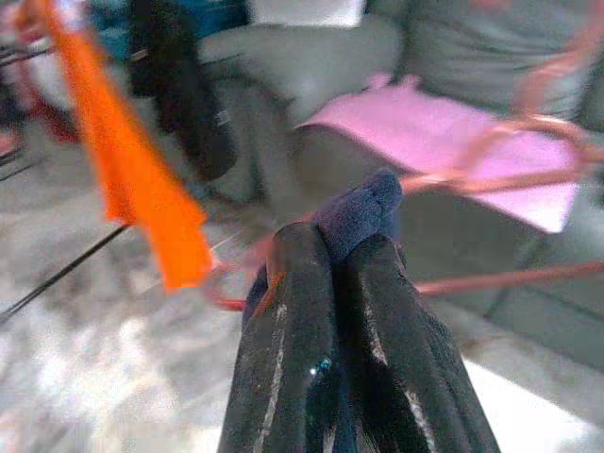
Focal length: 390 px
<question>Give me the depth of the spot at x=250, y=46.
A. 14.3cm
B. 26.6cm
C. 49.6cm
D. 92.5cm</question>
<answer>D.</answer>
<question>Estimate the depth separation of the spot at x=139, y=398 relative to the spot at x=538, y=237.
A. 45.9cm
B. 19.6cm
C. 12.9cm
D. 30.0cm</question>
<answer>C.</answer>
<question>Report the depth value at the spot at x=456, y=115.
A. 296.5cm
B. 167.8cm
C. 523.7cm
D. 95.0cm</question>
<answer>D.</answer>
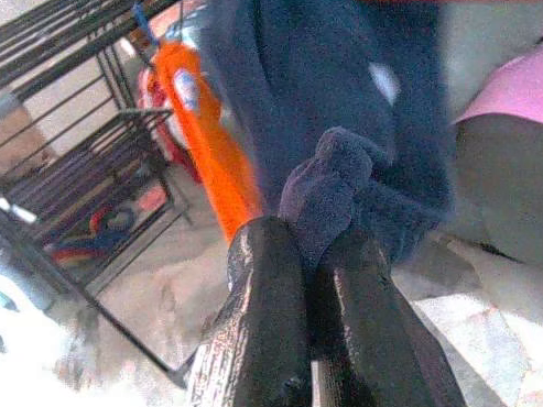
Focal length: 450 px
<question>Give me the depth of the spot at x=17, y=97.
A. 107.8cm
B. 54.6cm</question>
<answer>B.</answer>
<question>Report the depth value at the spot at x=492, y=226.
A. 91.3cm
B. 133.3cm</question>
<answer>A.</answer>
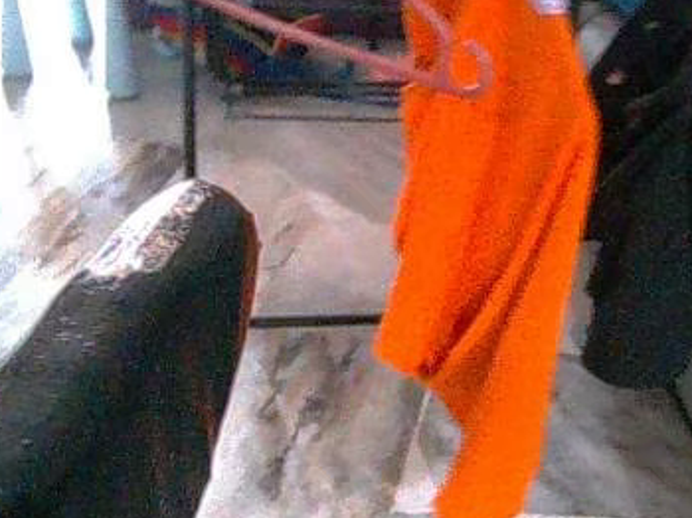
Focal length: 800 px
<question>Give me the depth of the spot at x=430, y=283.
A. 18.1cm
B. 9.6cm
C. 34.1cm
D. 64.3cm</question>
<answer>D.</answer>
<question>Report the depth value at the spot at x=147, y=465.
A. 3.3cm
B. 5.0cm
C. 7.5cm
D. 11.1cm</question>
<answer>C.</answer>
